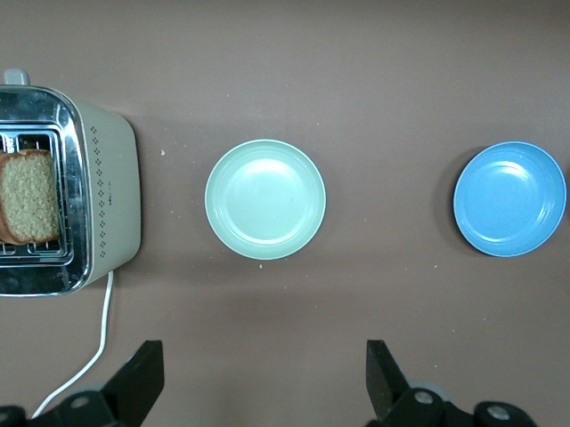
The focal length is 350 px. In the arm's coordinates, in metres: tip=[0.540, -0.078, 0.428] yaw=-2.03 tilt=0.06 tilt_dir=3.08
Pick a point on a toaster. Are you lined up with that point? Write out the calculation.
Toaster: at (90, 141)
Going straight down, the gripper lands at: (276, 217)
Gap right in the image ≈ -0.221 m
Gap up in the image ≈ 0.120 m
Image right, in the arm's axes = (cos(yaw), sin(yaw)) = (cos(-2.03), sin(-2.03)) = (-0.443, -0.896)
Image up, in the arm's axes = (-sin(yaw), cos(yaw)) = (0.896, -0.443)
Move = gap right × image right + gap up × image up = -0.221 × (-0.443, -0.896) + 0.120 × (0.896, -0.443) = (0.205, 0.145) m
Goal = tip + move = (0.540, -0.078) + (0.205, 0.145) = (0.745, 0.067) m
Length of the move = √(0.205² + 0.145²) = 0.251 m
Lined up (within 0.02 m)? 0.251 ≥ 0.02, so no
